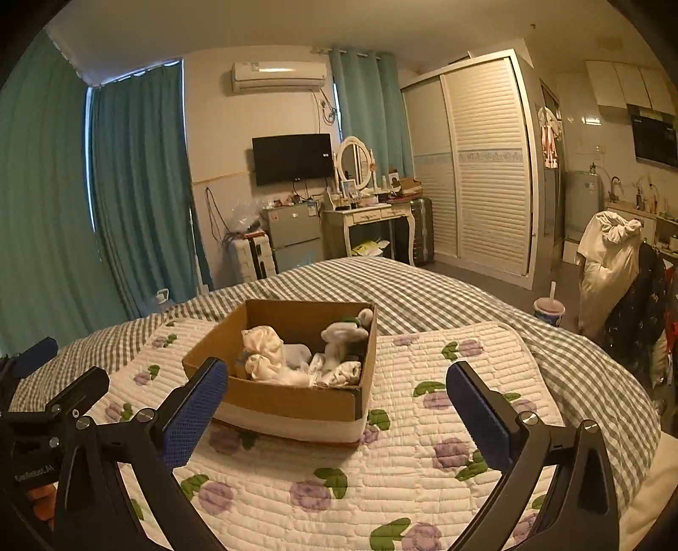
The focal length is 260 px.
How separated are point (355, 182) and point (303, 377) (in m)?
2.299

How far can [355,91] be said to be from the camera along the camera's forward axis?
2.059 meters

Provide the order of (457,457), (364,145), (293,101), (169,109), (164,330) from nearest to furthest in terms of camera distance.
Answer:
1. (457,457)
2. (164,330)
3. (169,109)
4. (293,101)
5. (364,145)

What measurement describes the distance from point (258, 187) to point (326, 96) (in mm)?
1131

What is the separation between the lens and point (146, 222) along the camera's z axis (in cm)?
167.1

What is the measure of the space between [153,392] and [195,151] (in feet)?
6.715

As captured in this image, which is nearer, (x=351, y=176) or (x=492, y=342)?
(x=492, y=342)

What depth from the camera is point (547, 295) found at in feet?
5.160

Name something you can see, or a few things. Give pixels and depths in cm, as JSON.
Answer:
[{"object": "small fridge", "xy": [292, 233], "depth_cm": 189.1}, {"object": "wardrobe", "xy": [487, 165], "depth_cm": 176.8}, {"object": "grey checked bedspread", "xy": [424, 292], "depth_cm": 55.3}, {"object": "drink cup", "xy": [548, 311], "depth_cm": 47.8}, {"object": "dressing table", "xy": [369, 220], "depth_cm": 210.6}, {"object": "box", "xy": [292, 401], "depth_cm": 23.2}]

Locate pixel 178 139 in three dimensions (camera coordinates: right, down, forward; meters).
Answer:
(-1.338, -1.206, 1.624)

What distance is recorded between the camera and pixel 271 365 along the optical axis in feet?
1.024

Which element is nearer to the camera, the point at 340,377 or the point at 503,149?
the point at 340,377

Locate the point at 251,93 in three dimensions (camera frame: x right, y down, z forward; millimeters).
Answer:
(-759, -1650, 1725)

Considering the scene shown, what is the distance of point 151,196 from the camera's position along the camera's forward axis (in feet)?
5.303

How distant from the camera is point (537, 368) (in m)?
0.287

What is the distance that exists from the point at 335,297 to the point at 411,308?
0.175 metres

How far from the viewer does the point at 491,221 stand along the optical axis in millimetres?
1916

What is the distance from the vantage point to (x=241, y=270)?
175.1 cm
